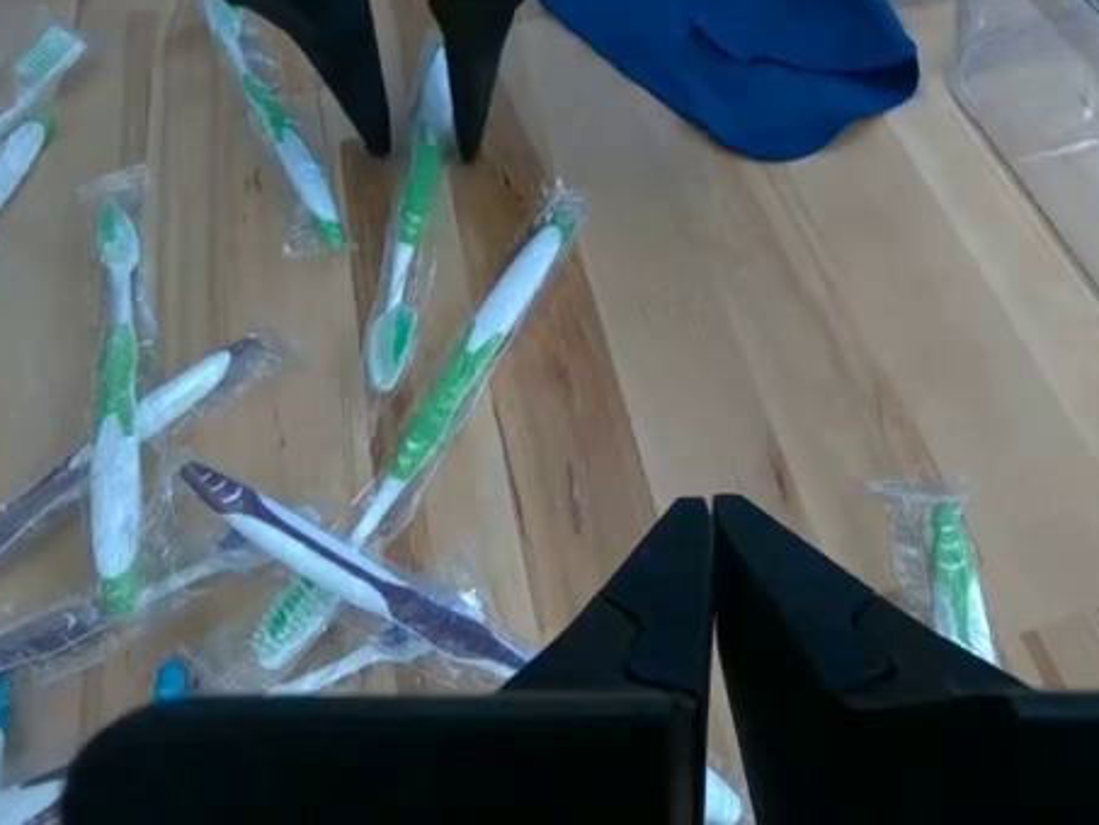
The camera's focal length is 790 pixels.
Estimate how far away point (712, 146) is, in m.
0.316
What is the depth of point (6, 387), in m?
0.287
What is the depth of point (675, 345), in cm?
27.1
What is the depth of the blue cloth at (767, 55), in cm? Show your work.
Physical span ≈ 13.3 cm
Opposite edges: (602, 55), (915, 55)
Apparent span = 915 − 602 = 313 px
Depth = focal length × physical span / apparent span = 790 × 13.3 / 313 = 33.6 cm
